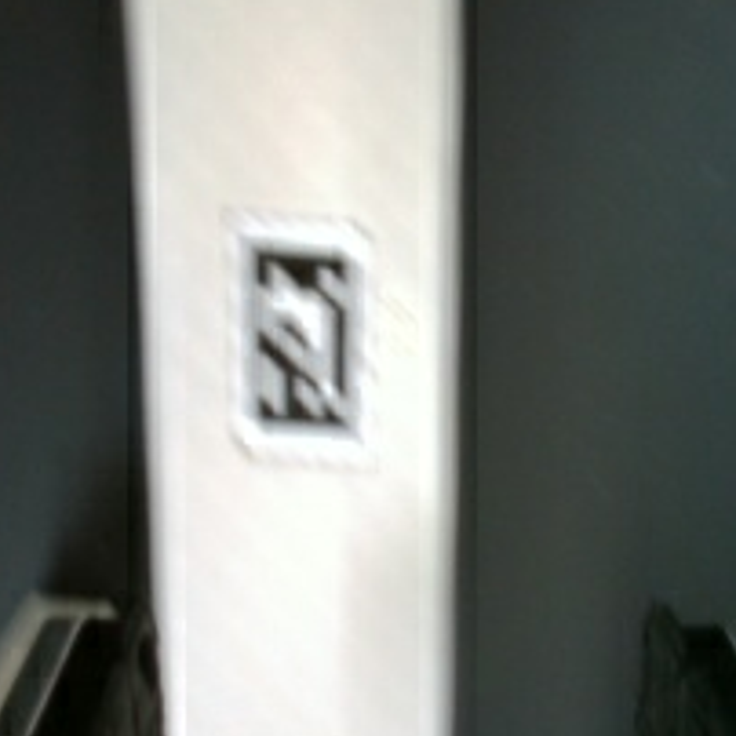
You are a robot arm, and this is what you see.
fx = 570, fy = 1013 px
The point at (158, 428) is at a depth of 117 millimeters.
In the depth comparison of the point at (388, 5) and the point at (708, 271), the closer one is the point at (388, 5).
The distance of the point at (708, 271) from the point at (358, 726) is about 107 millimeters.
